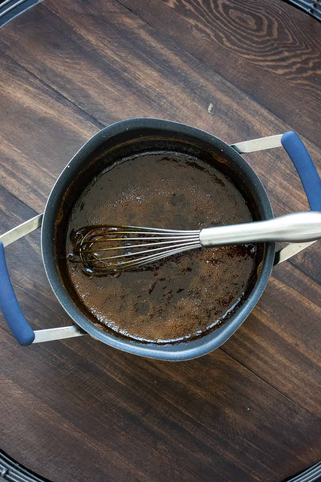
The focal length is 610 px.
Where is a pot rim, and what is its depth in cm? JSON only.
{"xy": [134, 345], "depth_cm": 54.3}
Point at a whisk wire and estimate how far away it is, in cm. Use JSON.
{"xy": [136, 257], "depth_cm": 58.6}
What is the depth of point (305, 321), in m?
0.613
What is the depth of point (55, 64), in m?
0.605
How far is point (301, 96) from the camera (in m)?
0.609
